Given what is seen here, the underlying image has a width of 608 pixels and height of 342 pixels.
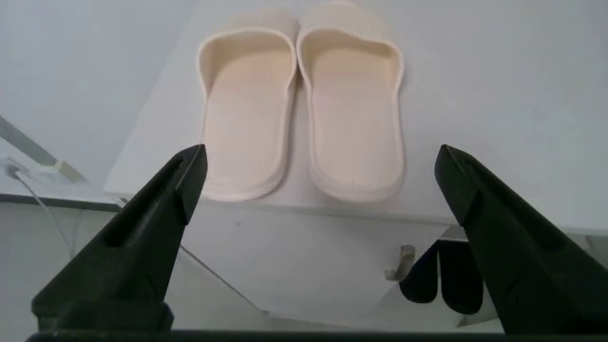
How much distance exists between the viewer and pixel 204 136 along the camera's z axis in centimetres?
28.6

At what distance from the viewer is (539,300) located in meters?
0.072

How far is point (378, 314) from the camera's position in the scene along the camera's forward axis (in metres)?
0.759

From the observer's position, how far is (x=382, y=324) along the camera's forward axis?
75.0cm

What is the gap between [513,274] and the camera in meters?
0.082

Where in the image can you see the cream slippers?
[353, 119]

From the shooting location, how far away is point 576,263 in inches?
2.82
